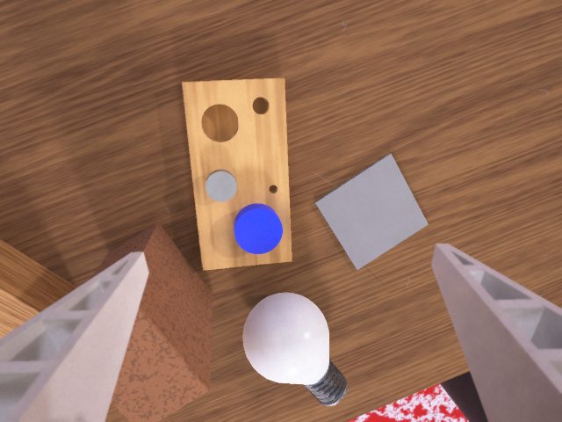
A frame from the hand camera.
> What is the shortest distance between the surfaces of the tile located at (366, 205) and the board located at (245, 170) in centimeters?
2.0 cm
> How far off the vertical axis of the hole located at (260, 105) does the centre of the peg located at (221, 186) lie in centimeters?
5.4 cm
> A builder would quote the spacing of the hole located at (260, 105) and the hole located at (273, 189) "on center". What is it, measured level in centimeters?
5.3 cm
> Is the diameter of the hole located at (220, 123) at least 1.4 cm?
Yep
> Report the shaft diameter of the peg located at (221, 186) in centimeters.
1.9 cm
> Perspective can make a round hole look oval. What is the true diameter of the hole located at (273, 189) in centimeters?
0.6 cm
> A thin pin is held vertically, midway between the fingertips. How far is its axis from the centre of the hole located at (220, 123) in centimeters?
3.3 cm
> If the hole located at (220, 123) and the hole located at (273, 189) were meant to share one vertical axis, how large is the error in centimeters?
5.3 cm
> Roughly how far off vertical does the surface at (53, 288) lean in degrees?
0°
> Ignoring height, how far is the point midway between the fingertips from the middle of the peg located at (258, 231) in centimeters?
3.8 cm
